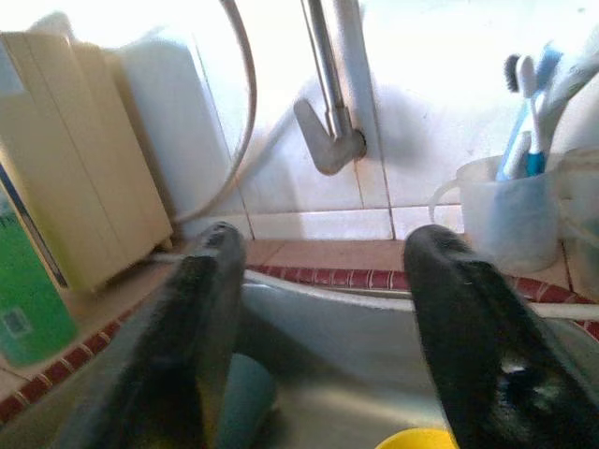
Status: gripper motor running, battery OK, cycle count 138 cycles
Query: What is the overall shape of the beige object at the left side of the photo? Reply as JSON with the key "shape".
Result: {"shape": "rectangular box"}
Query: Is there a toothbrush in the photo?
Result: Yes, a toothbrush is standing in a cup on the right.
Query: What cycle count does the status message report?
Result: 138 cycles
Query: Which one is closer up, the tap at <328, 130> or the surface at <141, 161>? Reply in plain English.
Result: Between the tap at <328, 130> and the surface at <141, 161>, the lens is nearest to the tap at <328, 130>.
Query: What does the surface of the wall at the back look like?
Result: The wall is covered in pale, smooth tiles with visible joint lines between them.
Query: I'm checking: the surface at <361, 33> further than 600 mm from the camera? Reply YES or NO.
Result: NO
